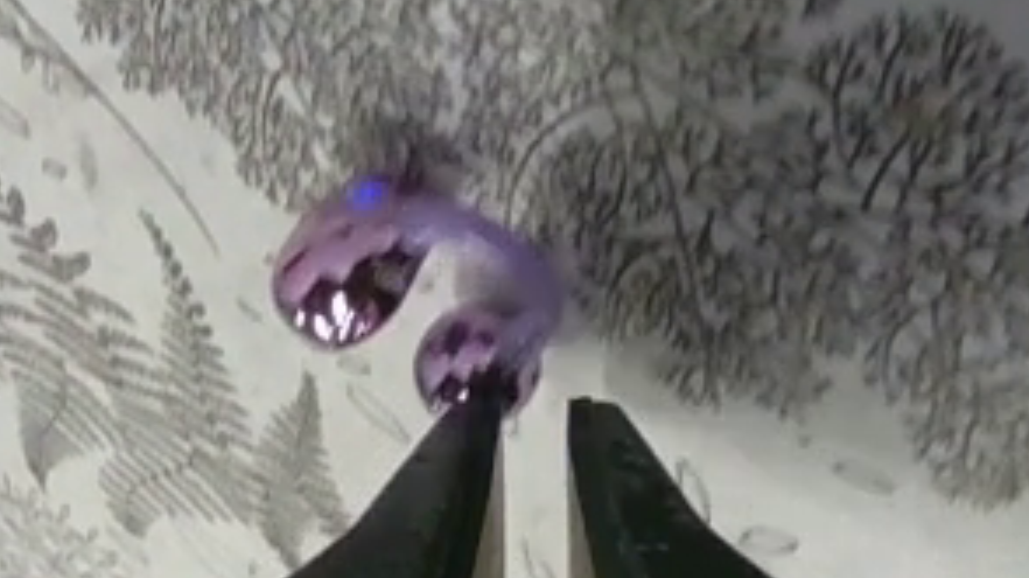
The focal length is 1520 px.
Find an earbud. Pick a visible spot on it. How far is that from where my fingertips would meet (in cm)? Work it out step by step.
Where the fingertips would meet: pixel (534, 428), depth ~ 14.9 cm
Earbud: pixel (358, 243), depth ~ 15.1 cm
Ahead = object depth - fingertip depth = 15.1 - 14.9 = 0.2 cm
Right of the fingertips ~ -1.7 cm
Down from the fingertips ~ -1.8 cm
Total distance = sqrt(ahead**2 + right**2 + down**2) = sqrt(0.2**2 + (-1.7)**2 + (-1.8)**2) = 2.5 cm
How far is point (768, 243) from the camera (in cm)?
12.9
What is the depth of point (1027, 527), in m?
0.135
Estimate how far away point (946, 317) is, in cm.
12.3
